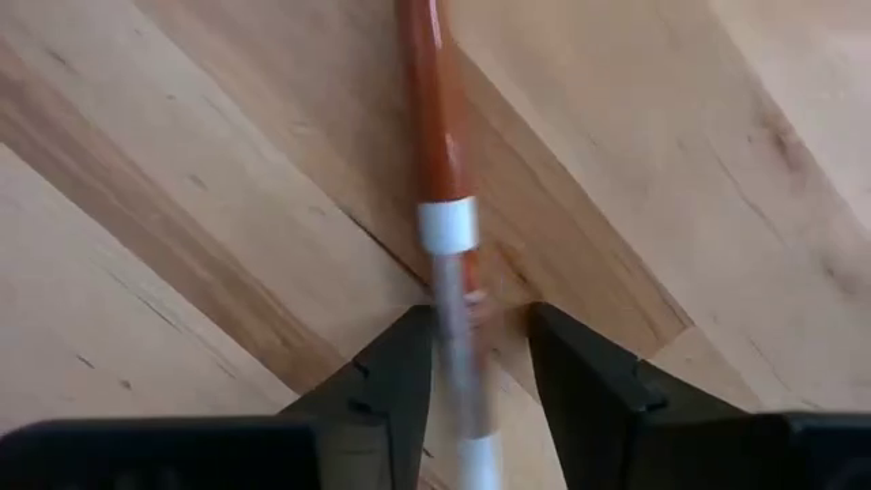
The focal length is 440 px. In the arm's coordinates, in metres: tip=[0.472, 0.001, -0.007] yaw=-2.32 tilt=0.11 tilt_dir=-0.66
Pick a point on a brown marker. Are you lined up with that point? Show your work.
Brown marker: at (438, 150)
Going straight down, the gripper lands at: (486, 320)
Gap right in the picture: about -0.011 m
Gap up in the picture: about 0.041 m
Picture right, in the arm's axes = (cos(yaw), sin(yaw)) = (cos(-2.32), sin(-2.32)) = (-0.681, -0.732)
Picture up, in the arm's axes = (-sin(yaw), cos(yaw)) = (0.732, -0.681)
Move = gap right * picture right + gap up * picture up = -0.011 * (-0.681, -0.732) + 0.041 * (0.732, -0.681) = (0.038, -0.020) m
Goal = tip + move = (0.472, 0.001) + (0.038, -0.020) = (0.510, -0.019) m
Length of the move = sqrt(0.038^2 + (-0.020)^2) = 0.043 m
Lined up (within 0.02 m)? 0.043 >= 0.02, so no
